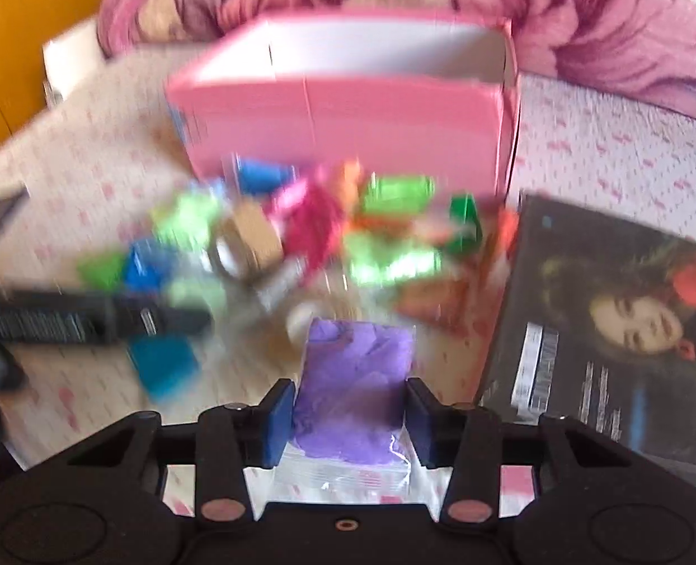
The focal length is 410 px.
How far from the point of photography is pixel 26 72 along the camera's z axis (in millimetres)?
860

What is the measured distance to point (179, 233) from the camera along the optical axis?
266 mm

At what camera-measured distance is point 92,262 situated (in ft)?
0.93

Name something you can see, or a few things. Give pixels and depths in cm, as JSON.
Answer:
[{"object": "cherry-print cloth", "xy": [625, 156], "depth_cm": 36.2}]

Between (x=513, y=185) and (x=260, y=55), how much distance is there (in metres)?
0.32

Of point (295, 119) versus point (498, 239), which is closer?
point (498, 239)

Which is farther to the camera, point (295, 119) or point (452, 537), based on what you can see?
point (295, 119)

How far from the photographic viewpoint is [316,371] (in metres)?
0.14

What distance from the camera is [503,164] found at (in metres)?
0.27

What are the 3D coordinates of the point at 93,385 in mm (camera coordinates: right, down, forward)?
(-168, 67, 233)

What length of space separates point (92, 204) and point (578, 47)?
61.8 centimetres

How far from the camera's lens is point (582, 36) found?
1.338 ft

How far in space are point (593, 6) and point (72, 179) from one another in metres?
0.69

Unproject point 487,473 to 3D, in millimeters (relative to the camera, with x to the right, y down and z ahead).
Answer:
(25, 34, 66)

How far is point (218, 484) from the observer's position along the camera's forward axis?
6.3 centimetres

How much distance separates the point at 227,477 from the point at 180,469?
16.3 centimetres

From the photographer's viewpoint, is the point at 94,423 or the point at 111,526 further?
the point at 94,423

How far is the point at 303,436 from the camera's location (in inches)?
4.94
